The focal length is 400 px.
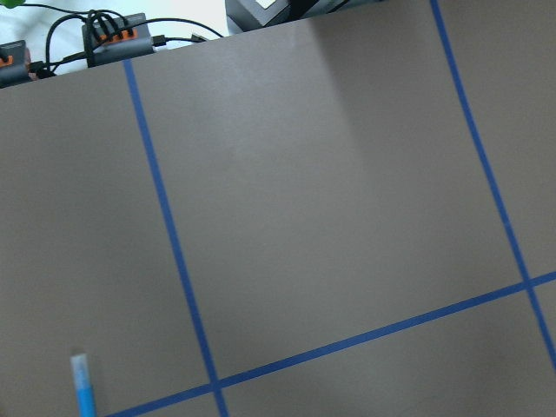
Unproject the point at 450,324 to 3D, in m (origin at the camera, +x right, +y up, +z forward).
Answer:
(0.203, -0.139, 0.472)

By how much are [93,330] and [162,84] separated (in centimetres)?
29.8

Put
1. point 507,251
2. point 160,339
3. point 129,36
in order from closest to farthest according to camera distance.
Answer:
point 160,339
point 507,251
point 129,36

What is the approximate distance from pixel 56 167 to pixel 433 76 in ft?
1.55

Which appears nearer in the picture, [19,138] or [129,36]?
[19,138]

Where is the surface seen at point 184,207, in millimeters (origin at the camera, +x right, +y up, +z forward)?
(-110, 0, 471)

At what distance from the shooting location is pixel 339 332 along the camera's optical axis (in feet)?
1.52

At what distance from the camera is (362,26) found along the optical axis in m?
0.51

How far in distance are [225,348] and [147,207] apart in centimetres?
18.7

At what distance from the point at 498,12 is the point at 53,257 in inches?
24.69

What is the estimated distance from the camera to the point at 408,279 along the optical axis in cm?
47.5

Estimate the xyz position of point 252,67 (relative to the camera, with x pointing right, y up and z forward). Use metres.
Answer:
(-0.032, 0.172, 0.493)

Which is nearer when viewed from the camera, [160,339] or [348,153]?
[160,339]

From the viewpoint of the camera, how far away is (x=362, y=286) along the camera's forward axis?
47.2 centimetres

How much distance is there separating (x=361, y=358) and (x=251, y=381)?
5.09 inches

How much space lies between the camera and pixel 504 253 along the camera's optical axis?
48.4cm

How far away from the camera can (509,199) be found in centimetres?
49.2

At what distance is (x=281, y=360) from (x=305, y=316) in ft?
0.18

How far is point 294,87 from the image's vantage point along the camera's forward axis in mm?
493

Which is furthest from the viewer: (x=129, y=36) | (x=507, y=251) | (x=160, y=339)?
(x=129, y=36)

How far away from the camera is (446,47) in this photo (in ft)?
1.67

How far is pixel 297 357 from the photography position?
0.46 m

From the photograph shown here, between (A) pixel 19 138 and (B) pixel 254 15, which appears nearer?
(A) pixel 19 138
